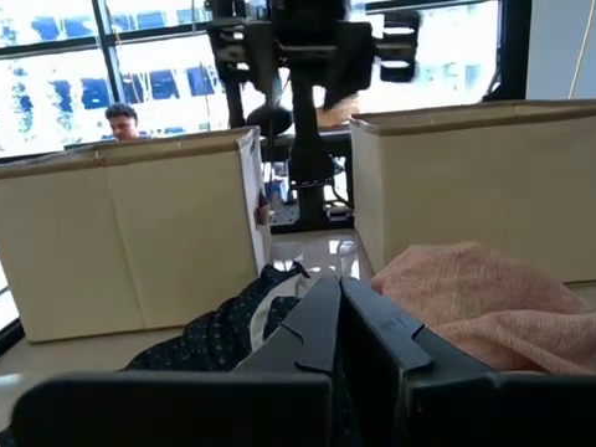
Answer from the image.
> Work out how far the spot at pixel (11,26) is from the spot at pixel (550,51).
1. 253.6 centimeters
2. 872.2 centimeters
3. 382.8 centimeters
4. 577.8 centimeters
3
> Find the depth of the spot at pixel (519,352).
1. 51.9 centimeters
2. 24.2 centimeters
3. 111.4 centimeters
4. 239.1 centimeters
2
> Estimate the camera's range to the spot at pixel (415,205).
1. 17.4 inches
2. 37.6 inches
1
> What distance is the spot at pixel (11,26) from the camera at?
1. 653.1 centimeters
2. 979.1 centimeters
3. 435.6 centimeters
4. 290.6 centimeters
4
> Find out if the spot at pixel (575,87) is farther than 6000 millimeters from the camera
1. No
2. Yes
1
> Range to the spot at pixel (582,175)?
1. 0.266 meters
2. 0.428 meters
2
